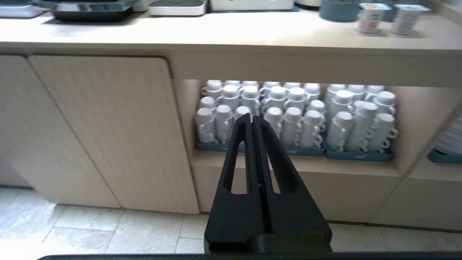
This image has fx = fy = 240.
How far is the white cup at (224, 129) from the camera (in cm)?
95.4
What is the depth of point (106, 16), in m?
0.723
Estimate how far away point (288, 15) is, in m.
0.758
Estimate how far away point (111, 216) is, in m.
1.205
